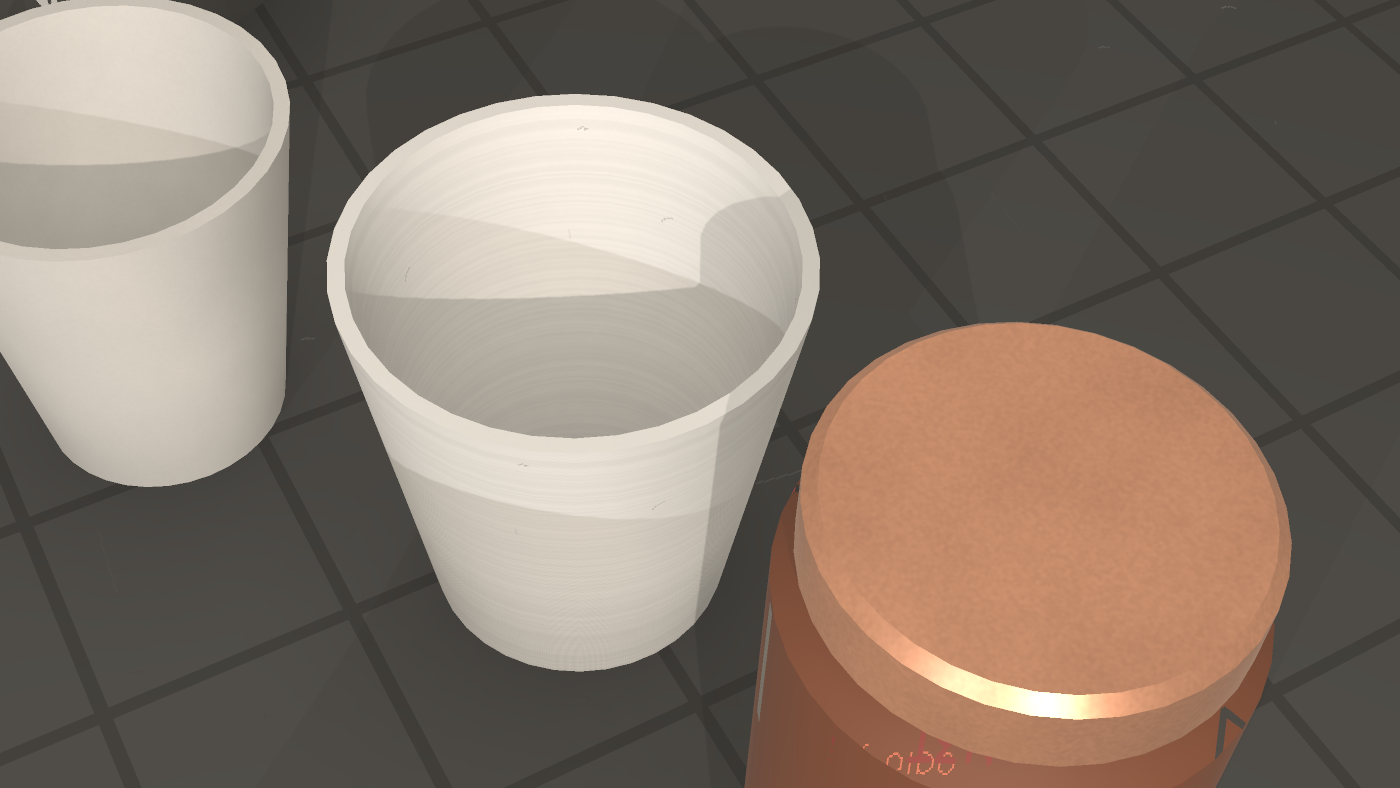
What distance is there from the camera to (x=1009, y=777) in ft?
0.761

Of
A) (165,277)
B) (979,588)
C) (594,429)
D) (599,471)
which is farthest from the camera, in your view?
(594,429)

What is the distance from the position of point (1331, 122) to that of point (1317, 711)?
17.5 centimetres

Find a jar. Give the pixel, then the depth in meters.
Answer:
(1019, 574), 0.230 meters

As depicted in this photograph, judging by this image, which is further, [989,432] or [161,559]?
[161,559]

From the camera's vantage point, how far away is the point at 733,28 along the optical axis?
1.650 ft

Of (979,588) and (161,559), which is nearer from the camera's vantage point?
(979,588)

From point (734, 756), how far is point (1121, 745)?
0.149m

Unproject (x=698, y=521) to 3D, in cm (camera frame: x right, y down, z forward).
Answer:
(0.0, 2.2, 34.0)

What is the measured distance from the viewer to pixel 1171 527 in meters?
0.236

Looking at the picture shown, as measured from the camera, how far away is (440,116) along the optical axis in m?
0.477

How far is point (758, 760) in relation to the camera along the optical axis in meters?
0.276

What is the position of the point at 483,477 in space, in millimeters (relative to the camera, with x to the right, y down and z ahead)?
(-35, 14, 315)

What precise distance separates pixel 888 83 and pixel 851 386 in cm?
25.6

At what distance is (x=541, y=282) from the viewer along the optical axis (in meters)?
0.381

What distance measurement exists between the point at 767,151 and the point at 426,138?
0.468 ft

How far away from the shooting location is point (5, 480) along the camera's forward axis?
0.402 metres

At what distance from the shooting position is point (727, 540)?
365 mm
